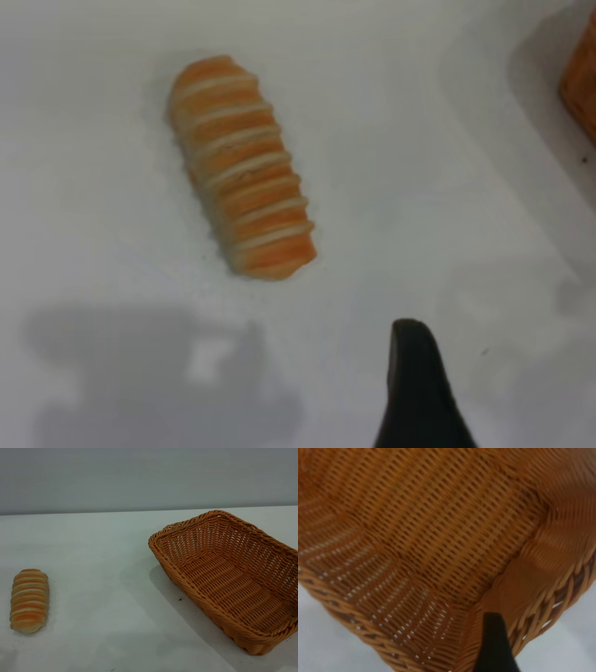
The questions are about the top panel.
I want the one farther from the camera, the bread seen at (240,164) or pixel (361,225). Of the bread seen at (240,164) and pixel (361,225), the one sitting further away is pixel (361,225).
The basket seen at (581,84) — depth in m? The depth of the basket seen at (581,84) is 0.368 metres.
Which is the closer of the two, pixel (360,223) or pixel (38,345)? Depth-wise, of pixel (360,223) and pixel (38,345), the nearer is pixel (38,345).
Distance of the basket seen at (581,84) relative to the bread seen at (240,164) in m? The estimated distance from the basket seen at (581,84) to the bread seen at (240,164) is 0.233 metres.
Need depth of pixel (555,195) from the camera. Measure in m. The depth of pixel (555,195) is 0.396 metres.
depth of pixel (313,195)
Measure in m. Judging by eye, pixel (313,195) is 0.351 metres from the camera.
Find the depth of pixel (475,376). Measure in m. The z-distance from the camera to pixel (475,376) is 0.353 metres.
